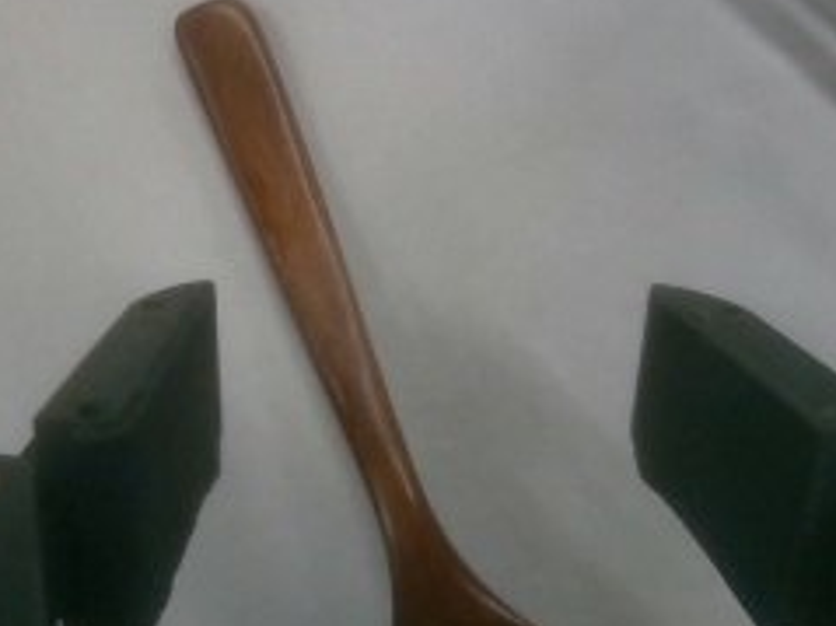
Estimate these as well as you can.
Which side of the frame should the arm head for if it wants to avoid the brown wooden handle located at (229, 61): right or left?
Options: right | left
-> right
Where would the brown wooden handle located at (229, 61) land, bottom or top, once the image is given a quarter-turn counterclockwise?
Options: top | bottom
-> bottom
